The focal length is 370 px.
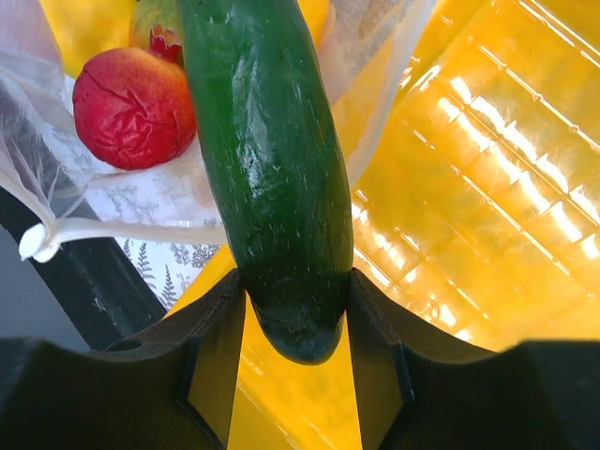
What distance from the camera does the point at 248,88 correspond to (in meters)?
0.10

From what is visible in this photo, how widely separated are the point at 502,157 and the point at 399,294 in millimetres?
109

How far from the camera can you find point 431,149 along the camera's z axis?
0.751 ft

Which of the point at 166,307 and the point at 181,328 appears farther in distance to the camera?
the point at 166,307

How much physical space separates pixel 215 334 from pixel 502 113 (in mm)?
205

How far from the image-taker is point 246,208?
11.4 cm

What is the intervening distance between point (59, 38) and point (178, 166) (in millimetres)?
113

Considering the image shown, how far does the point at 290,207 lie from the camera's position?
114mm

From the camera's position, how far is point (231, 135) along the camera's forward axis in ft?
0.35

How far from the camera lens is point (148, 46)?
20.2 centimetres

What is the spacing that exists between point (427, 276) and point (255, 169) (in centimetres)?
17.6

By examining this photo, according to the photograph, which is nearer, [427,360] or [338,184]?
[427,360]

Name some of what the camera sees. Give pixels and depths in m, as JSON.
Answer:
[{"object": "dark green cucumber", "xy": [267, 159], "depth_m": 0.109}]

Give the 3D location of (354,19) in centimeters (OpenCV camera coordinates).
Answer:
(3.4, -13.3, 23.1)

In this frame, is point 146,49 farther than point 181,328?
Yes

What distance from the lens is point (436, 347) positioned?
72 millimetres

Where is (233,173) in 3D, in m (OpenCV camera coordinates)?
(-0.020, -0.017, 0.111)

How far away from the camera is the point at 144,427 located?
5.9 centimetres
